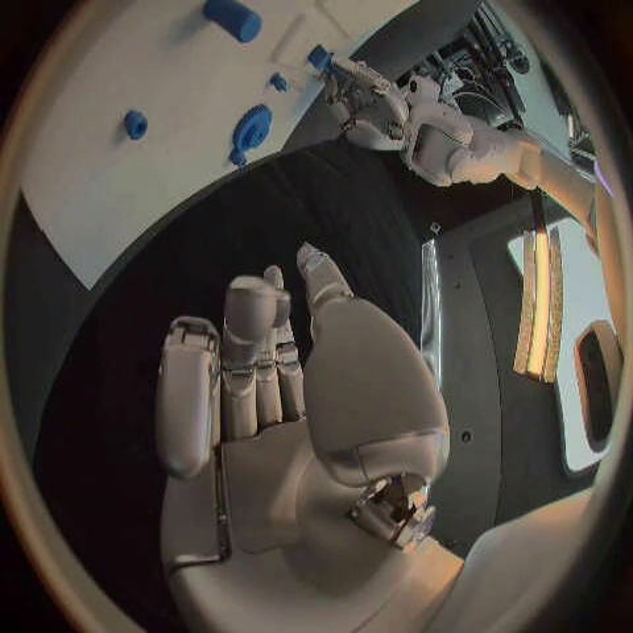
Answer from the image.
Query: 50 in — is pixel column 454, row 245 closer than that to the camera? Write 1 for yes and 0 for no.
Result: 0
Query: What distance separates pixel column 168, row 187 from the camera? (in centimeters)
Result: Approx. 13.9 cm.
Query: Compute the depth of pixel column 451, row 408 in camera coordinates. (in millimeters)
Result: Approx. 1183 mm.
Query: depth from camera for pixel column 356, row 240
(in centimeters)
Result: Approx. 117.4 cm.
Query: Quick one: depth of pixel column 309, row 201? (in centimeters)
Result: Approx. 89.1 cm.
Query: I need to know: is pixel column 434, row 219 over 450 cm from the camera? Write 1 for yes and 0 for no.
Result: 0
